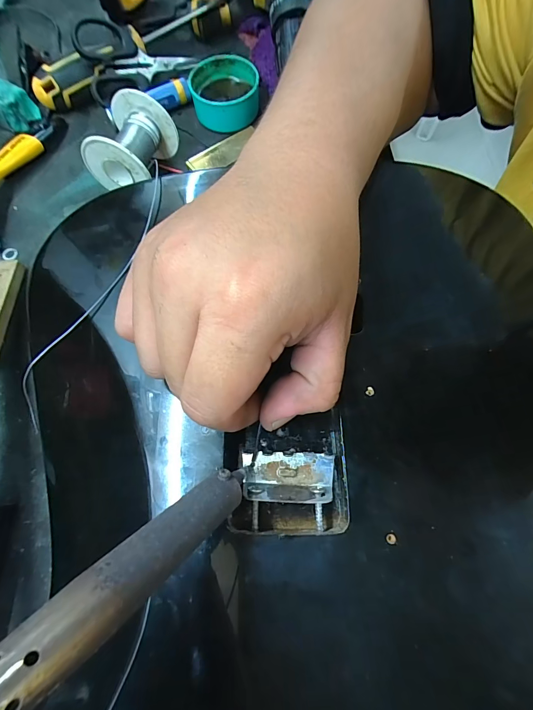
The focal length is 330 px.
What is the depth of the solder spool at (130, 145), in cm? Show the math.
Opposite edges: (92, 175), (162, 105)
True size across the view ≈ 7.8 cm
Size in the image = √((162 − 92)² + (175 − 105)²) = 99 px
Distance from the camera = focal length × true size / size in the image = 330 × 7.8 / 99 = 26.0 cm
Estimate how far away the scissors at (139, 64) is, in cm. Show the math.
Opposite edges: (76, 23), (203, 12)
True size across the view ≈ 11.5 cm
Size in the image = √((203 − 76)² + (23 − 12)²) = 127 px
Distance from the camera = focal length × true size / size in the image = 330 × 11.5 / 127 = 29.9 cm
